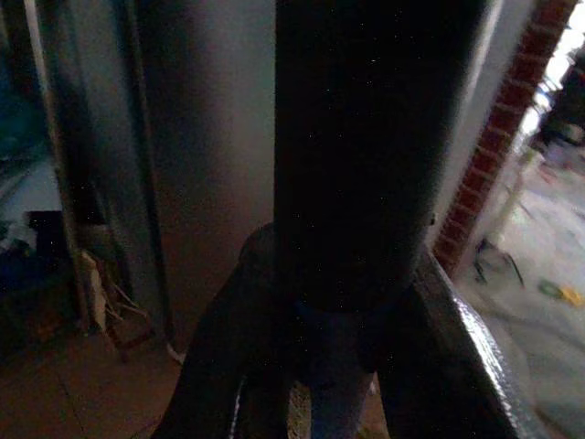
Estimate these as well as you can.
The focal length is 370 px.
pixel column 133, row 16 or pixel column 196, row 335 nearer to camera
Looks like pixel column 196, row 335.
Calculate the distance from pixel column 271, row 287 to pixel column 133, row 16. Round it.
The distance is about 0.58 m.
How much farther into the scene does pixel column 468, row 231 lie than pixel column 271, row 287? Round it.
It's 0.98 m farther away.
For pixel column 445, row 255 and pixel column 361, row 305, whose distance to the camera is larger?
The farther one is pixel column 445, row 255.
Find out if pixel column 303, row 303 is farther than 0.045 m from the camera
yes
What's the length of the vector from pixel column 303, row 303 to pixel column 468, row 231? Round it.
roughly 1.10 m
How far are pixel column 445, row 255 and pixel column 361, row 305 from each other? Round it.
1.16 m
